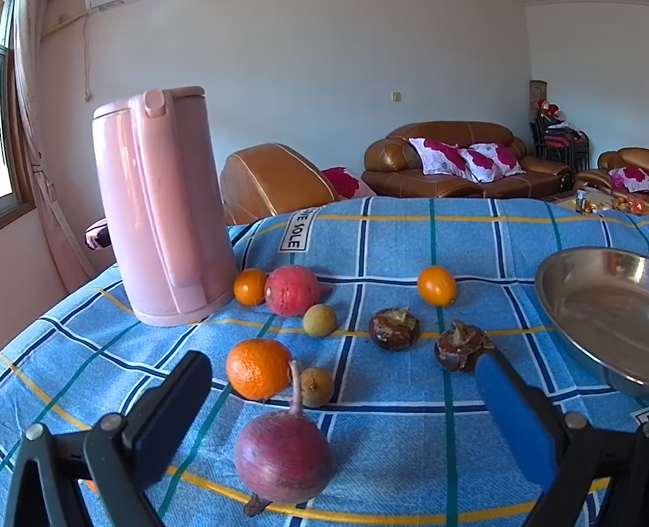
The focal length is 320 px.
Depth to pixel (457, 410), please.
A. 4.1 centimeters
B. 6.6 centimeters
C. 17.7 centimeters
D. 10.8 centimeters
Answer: C
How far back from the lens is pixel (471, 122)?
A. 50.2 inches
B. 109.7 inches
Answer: B
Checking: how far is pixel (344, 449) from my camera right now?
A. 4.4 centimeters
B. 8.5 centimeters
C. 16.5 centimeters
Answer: C
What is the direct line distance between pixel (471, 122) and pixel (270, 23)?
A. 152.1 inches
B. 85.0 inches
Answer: B
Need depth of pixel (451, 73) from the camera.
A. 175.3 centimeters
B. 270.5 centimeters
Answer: B
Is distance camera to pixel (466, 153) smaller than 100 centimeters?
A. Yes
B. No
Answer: B
